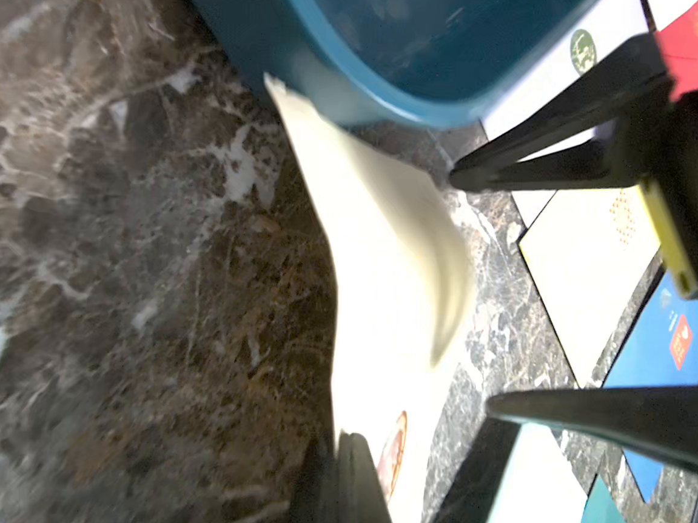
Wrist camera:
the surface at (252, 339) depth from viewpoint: 15 centimeters
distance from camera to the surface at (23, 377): 11 centimeters
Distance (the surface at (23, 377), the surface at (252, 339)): 7 centimeters
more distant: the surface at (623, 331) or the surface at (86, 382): the surface at (623, 331)
